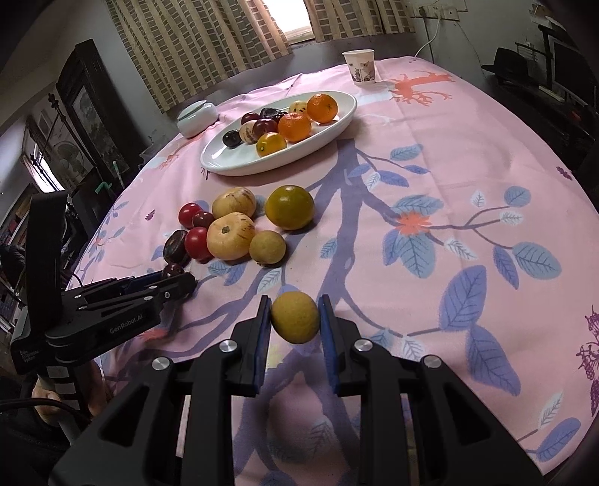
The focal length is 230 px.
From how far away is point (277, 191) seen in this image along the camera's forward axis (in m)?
0.189

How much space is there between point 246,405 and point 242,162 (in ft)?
0.996

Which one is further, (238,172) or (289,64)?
(289,64)

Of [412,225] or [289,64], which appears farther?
[289,64]

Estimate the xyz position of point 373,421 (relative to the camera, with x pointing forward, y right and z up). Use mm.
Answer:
(43, 19, -44)

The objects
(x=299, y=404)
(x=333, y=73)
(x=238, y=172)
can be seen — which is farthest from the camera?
(x=333, y=73)

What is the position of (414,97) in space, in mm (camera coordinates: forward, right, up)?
(286, 195, 243)

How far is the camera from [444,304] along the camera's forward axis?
111 millimetres

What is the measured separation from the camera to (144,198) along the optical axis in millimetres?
420

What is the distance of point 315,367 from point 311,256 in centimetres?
8.5

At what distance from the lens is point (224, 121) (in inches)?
22.55

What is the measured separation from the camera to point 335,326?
0.089 m

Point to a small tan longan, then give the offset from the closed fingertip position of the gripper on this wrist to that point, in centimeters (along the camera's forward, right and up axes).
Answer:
(295, 316), offset (-2.3, -0.2, 0.2)

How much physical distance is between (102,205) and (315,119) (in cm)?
209.1

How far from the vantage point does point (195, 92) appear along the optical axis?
1.071 meters

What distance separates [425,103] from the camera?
262mm

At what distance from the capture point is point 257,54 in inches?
33.14

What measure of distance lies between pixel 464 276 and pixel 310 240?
12.0 centimetres
